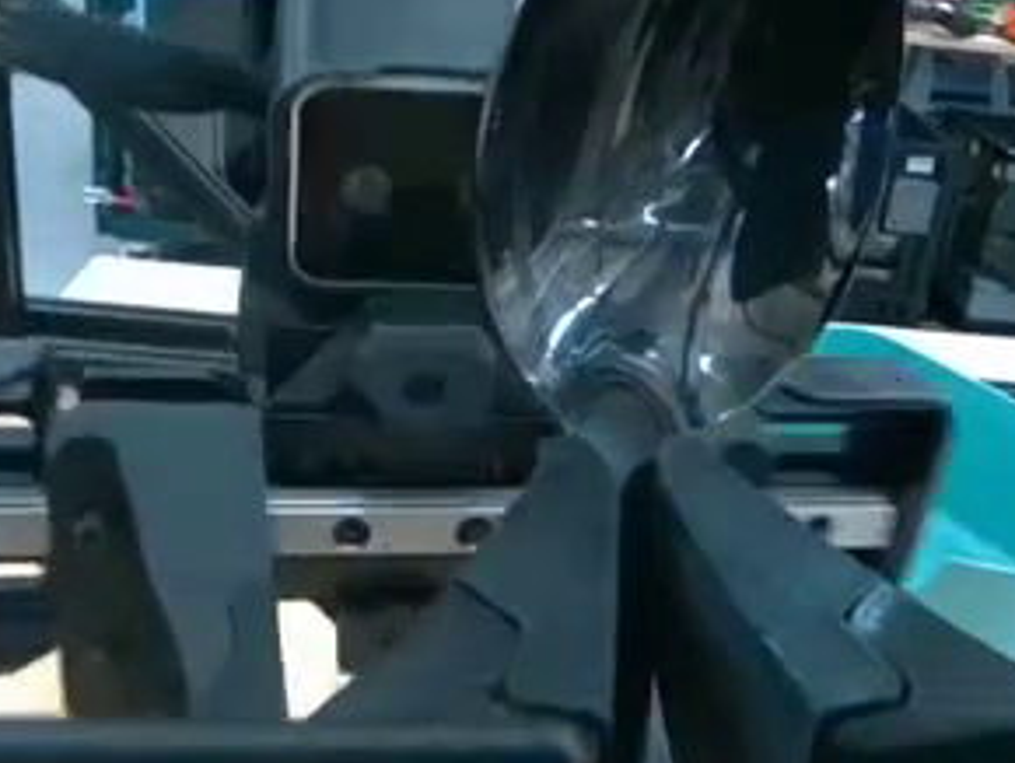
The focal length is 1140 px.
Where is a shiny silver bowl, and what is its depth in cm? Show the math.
Location: (687, 92)
Edge pixels: (510, 38), (847, 133)
Size in the image = sqrt((847 - 510)^2 + (133 - 38)^2) = 350 px
Physical size: about 3.5 cm
Distance = focal length * physical size / size in the image = 1140 * 3.5 / 350 = 11.4 cm
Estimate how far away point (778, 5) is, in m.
0.111
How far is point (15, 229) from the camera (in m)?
0.632
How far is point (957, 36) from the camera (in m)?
2.924
